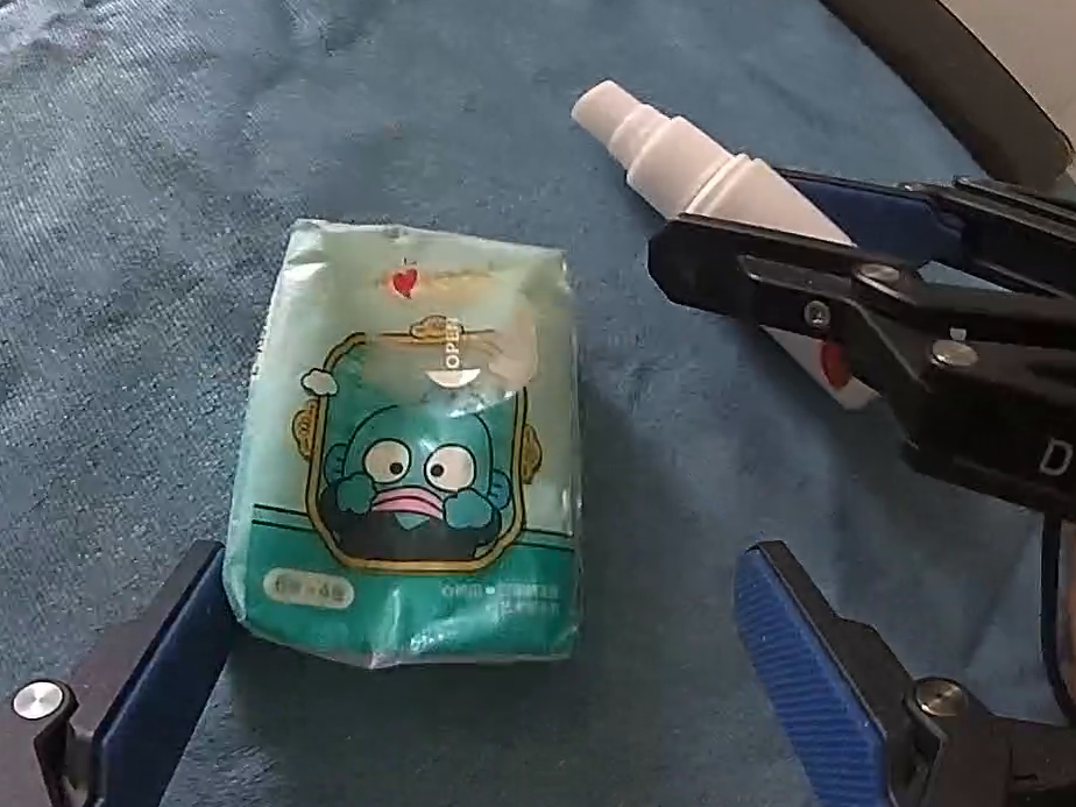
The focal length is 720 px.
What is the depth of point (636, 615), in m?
0.126
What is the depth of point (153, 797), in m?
0.068
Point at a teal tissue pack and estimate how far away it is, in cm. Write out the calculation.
Pixel: (408, 466)
Edges: (243, 437), (577, 458)
Size in the image = √((577 − 243)² + (458 − 437)²) = 335 px
Actual size ≈ 5.2 cm
Distance = focal length × actual size / size in the image = 720 × 5.2 / 335 = 11.2 cm
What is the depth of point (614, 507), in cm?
13.5
